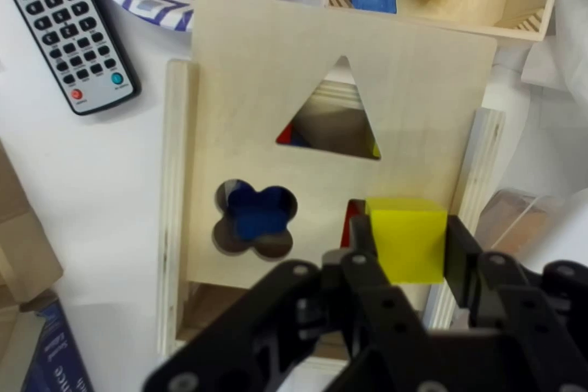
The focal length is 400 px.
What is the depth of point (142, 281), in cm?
33.4
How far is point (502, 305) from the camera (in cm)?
9.8
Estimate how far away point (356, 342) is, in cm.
10.6
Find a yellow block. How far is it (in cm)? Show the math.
Location: (409, 245)
Opposite edges: (374, 240), (445, 242)
Apparent span = √((445 − 374)² + (242 − 240)²) = 71 px
Actual span ≈ 2.7 cm
Depth = focal length × actual span ÷ apparent span = 400 × 2.7 ÷ 71 = 15.2 cm
